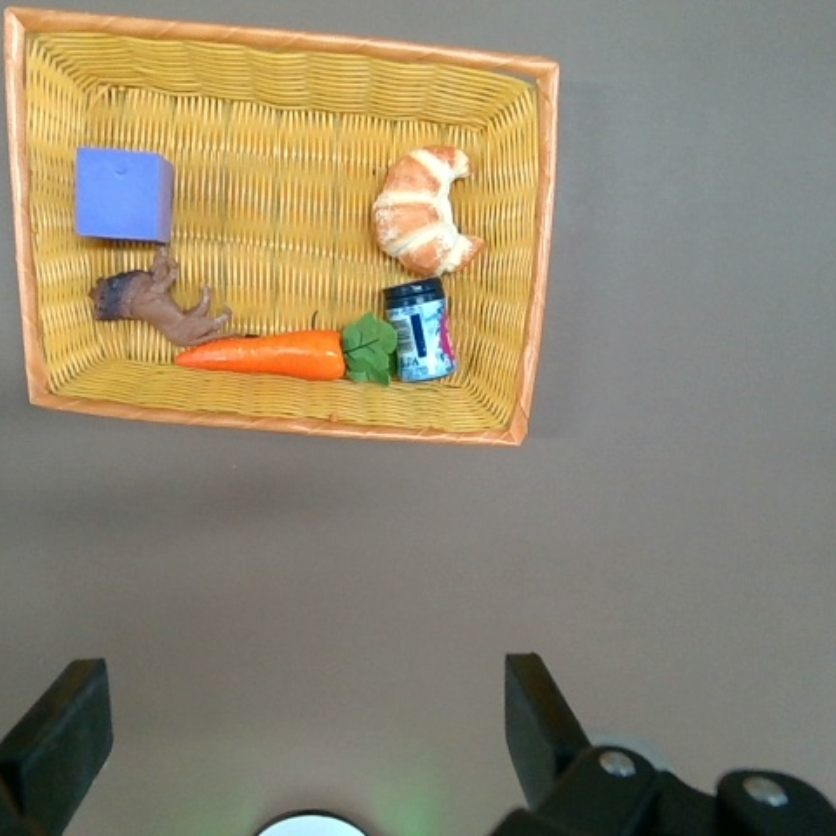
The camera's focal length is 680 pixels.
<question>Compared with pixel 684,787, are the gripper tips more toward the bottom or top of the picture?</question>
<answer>Top</answer>
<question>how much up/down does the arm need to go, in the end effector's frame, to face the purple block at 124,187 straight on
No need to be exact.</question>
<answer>Up: 191 millimeters</answer>
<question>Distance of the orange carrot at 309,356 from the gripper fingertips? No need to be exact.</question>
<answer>396 millimeters</answer>
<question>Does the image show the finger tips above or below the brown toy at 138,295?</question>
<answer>Below</answer>
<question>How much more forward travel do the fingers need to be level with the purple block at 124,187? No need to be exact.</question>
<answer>350 millimeters</answer>
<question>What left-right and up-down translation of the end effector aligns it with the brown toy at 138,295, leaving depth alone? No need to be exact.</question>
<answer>Left: 157 millimeters, up: 115 millimeters</answer>
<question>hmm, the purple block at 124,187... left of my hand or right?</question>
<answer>Left</answer>
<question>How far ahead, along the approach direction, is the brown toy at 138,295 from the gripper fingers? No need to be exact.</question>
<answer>387 millimeters</answer>
